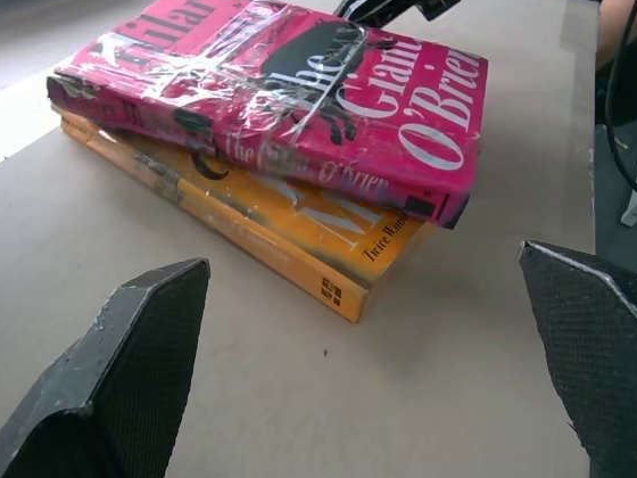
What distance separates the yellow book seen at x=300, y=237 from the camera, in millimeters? About 223 millimeters.
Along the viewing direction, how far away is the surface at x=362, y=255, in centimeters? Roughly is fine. About 22 centimeters.
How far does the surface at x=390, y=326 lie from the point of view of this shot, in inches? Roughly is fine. About 9 inches.
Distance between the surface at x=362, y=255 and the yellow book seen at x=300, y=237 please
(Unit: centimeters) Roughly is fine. About 3 centimeters.
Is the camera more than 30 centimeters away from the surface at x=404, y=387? Nope.
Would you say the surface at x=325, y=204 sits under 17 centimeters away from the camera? Nope.
